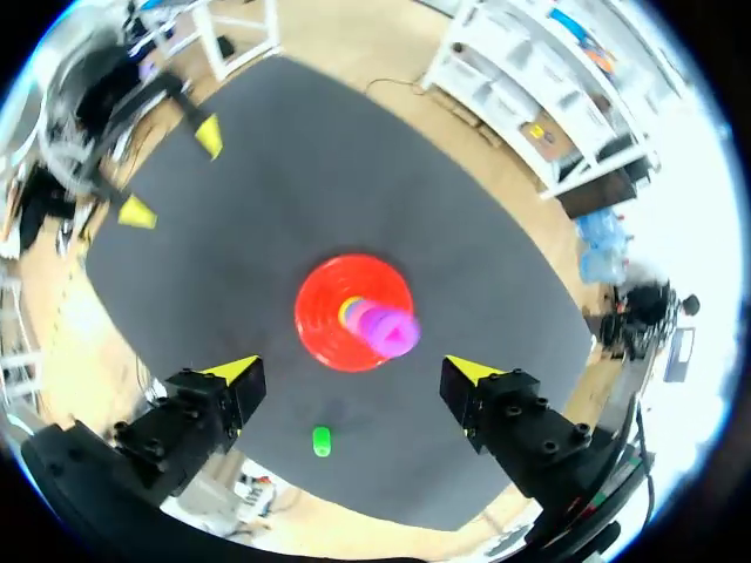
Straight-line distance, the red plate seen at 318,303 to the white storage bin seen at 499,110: 1.424 meters.
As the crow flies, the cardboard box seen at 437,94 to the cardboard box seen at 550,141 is 0.738 meters.
